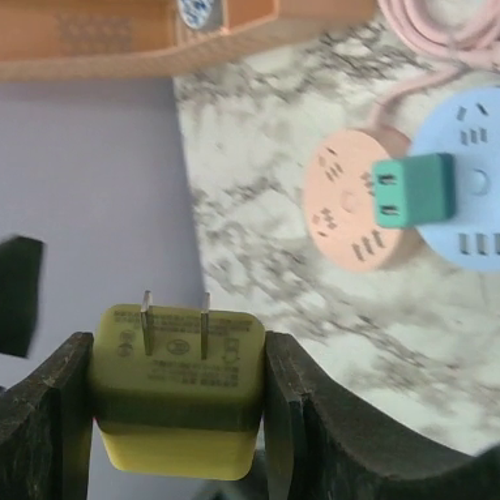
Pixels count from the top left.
**which way must the small green plug travel sideways to end up centred in the photo?**
Left.

**Is the width of the small green plug shorter than 3 cm?**
No.

